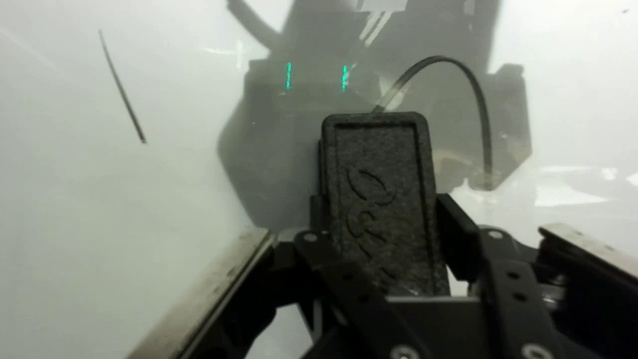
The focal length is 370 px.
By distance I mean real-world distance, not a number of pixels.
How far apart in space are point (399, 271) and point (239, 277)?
7.4 centimetres

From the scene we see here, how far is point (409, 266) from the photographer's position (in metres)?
0.149

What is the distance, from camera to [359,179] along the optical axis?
0.162 meters

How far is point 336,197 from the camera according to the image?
0.515 feet

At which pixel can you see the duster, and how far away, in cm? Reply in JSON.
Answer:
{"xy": [382, 189], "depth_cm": 16.1}

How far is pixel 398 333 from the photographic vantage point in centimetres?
7.4

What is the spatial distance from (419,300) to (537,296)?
2.8 cm

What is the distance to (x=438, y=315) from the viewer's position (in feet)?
0.296

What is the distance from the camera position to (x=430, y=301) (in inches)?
3.76

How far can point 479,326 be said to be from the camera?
0.087 meters

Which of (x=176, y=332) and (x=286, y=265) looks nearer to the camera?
(x=176, y=332)

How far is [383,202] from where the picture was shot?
6.23 inches

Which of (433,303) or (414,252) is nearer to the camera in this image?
(433,303)

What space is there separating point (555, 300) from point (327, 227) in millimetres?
78

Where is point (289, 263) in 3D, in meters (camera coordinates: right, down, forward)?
(-0.009, 0.027, 0.118)

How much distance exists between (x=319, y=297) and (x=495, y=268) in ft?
0.159

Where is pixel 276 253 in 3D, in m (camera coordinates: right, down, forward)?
(-0.014, 0.025, 0.121)

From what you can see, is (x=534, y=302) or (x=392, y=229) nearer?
(x=534, y=302)
